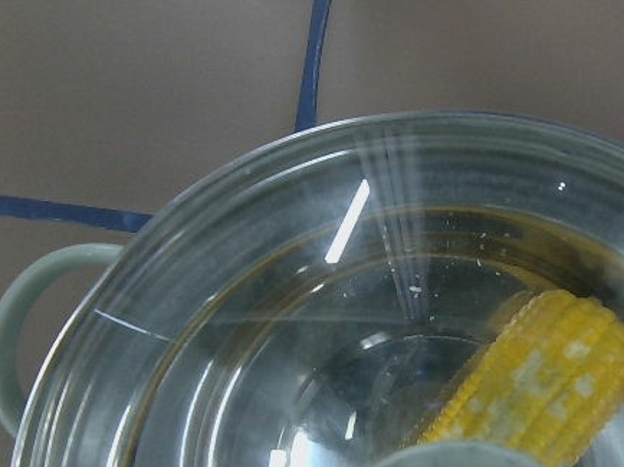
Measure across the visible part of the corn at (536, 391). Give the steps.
True size ≈ 4.9 cm
Edge pixels: (482, 353), (595, 434)
Size in the image = √((595 - 482)² + (434 - 353)²) = 139 px
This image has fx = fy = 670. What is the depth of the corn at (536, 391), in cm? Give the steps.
Depth = focal length × true size / size in the image = 670 × 4.9 / 139 = 23.6 cm
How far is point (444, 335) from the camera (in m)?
0.27
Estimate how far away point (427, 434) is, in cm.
25.1
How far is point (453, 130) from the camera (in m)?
0.20
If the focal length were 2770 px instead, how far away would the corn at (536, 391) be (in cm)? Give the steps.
Depth = focal length × true size / size in the image = 2770 × 4.9 / 139 = 97.6 cm
